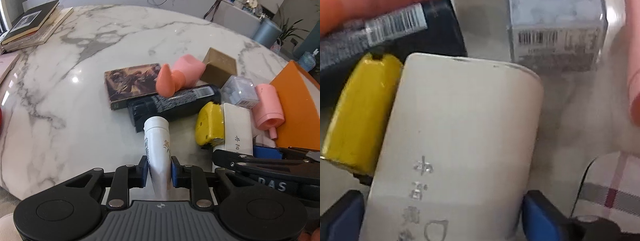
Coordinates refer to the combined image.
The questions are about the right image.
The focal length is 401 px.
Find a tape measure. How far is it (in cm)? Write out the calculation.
Pixel: (362, 113)
Edge pixels: (345, 169), (377, 55)
Apparent size = √((377 − 345)² + (169 − 55)²) = 118 px
Actual size ≈ 4.6 cm
Depth = focal length × actual size / apparent size = 401 × 4.6 / 118 = 15.6 cm
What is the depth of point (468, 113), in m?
0.134
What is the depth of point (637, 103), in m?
0.154
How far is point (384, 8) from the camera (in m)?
0.207
